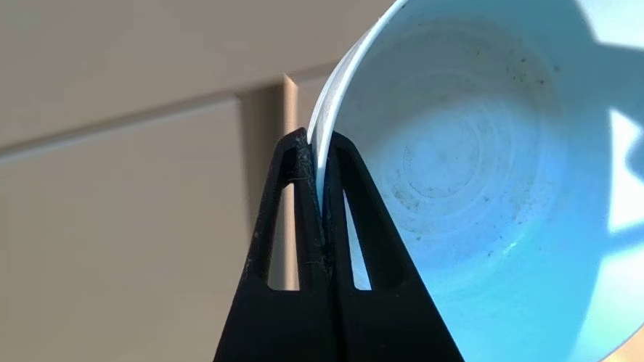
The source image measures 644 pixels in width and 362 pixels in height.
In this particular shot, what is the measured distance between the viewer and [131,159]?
24.5cm

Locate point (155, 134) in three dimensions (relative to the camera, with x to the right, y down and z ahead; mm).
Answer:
(-89, -25, 243)

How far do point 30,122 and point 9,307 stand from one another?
145 millimetres

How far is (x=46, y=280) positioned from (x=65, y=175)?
0.09m

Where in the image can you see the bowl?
[527,164]

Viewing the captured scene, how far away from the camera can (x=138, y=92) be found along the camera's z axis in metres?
0.22

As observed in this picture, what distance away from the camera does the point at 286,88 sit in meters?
0.27

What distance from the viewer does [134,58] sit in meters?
0.21

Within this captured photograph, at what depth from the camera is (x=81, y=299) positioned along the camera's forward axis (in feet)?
0.99

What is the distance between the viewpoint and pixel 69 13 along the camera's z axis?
185 millimetres

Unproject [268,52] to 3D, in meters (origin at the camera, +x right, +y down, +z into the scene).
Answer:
(-0.029, -0.068, 0.247)

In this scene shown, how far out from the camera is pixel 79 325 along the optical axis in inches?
12.46

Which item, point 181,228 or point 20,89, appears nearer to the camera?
point 20,89

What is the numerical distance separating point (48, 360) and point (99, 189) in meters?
0.17

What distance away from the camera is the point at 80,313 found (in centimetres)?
31.0

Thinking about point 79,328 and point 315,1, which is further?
point 79,328

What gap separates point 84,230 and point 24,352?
0.423 ft

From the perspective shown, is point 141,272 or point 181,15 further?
point 141,272
